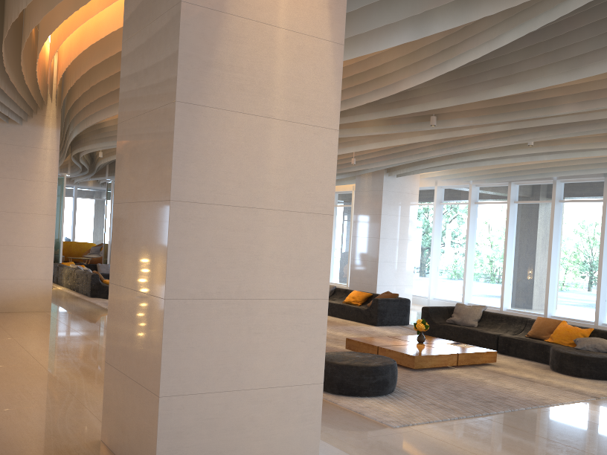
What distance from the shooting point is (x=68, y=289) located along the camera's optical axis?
698 inches

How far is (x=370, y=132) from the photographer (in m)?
10.8

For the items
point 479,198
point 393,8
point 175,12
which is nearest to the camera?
point 175,12

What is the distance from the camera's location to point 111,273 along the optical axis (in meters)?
5.22

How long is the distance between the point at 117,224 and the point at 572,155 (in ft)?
30.8

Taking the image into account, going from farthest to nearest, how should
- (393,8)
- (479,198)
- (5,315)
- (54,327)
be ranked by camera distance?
(479,198) → (5,315) → (54,327) → (393,8)

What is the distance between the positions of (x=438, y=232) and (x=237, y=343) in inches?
600

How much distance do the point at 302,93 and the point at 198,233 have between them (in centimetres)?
126

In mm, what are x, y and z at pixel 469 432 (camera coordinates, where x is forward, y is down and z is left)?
(5938, 1892, -1533)

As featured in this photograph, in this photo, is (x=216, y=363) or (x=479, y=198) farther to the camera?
(x=479, y=198)

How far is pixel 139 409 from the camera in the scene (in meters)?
4.50

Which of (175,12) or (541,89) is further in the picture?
(541,89)

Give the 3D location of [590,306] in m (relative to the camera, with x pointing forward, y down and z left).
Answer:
(14.69, 1.81, -6.56)

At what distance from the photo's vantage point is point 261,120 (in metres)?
4.55

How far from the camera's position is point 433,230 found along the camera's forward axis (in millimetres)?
19020

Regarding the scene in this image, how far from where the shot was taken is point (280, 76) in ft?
15.2

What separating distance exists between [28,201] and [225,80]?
9618 millimetres

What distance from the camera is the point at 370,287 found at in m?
17.4

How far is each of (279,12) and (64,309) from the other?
10507 millimetres

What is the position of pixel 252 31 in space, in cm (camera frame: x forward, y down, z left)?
(451, -131, 34)

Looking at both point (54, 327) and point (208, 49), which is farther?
point (54, 327)

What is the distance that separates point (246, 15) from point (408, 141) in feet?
24.5

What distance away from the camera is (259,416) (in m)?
4.57
